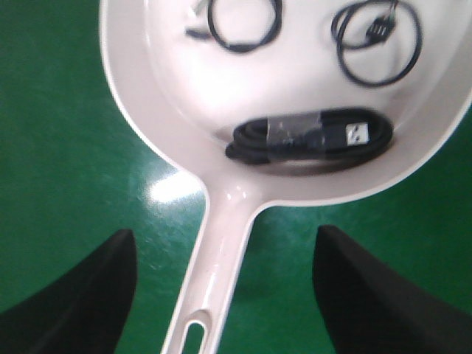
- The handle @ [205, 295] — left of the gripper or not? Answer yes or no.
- yes
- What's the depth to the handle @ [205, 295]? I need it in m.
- about 0.219m
